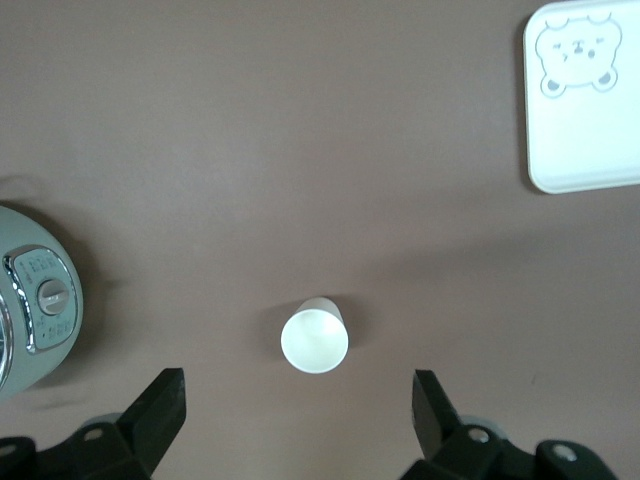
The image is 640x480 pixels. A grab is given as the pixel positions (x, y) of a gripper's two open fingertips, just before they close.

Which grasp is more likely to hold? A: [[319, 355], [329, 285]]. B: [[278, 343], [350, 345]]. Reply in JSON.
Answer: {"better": "B", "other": "finger_hits_object"}

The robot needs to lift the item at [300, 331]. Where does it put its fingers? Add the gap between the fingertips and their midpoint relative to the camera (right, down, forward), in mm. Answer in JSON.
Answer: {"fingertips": [[278, 329], [352, 336]], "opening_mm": 90, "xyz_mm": [-9, 107, 468]}

